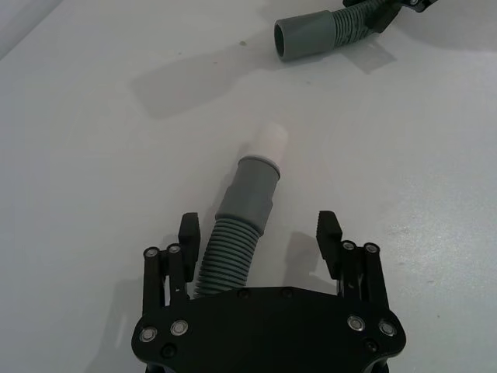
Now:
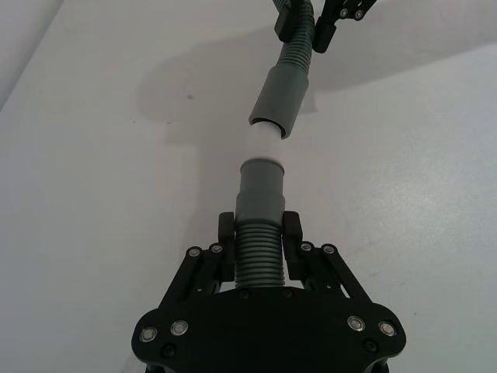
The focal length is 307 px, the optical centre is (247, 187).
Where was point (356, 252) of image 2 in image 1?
[386, 237]
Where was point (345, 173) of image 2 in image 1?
[391, 154]
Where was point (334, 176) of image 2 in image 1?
[378, 154]
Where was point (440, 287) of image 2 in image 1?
[474, 298]
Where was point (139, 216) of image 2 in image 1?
[163, 143]
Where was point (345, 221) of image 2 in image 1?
[380, 203]
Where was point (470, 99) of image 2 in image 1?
out of view
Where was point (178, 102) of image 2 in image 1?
[231, 45]
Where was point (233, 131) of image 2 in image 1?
[280, 86]
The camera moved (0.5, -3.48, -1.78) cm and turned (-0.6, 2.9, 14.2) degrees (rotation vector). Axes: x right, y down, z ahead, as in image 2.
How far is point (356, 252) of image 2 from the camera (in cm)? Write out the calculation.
Same point in image 1: (386, 237)
Lens distortion: small
Without the rotation = (386, 237) rotated by (0.6, -2.9, -14.2) degrees = (375, 200)
Disparity in y = 200 - 252 = -52 px
Pixels from centre = 200 - 187 = 13 px
Depth = (focal length · move down - pixels from centre · move ahead) / disparity = (307 · (-3.48) - 13 · (-1.78)) / (-52) = (-1068.36 - (-23.14)) / (-52) = -1045.22 / (-52) = 20.1 cm
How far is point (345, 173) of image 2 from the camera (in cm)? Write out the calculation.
Same point in image 1: (391, 154)
Lens distortion: small
Without the rotation = (391, 154) rotated by (0.6, -2.9, -14.2) degrees = (360, 120)
Disparity in y = 120 - 173 = -53 px
Pixels from centre = 120 - 187 = -67 px
Depth = (focal length · move down - pixels from centre · move ahead) / disparity = (307 · (-3.48) - (-67) · (-1.78)) / (-53) = (-1068.36 - 119.26) / (-53) = -1187.62 / (-53) = 22.4 cm
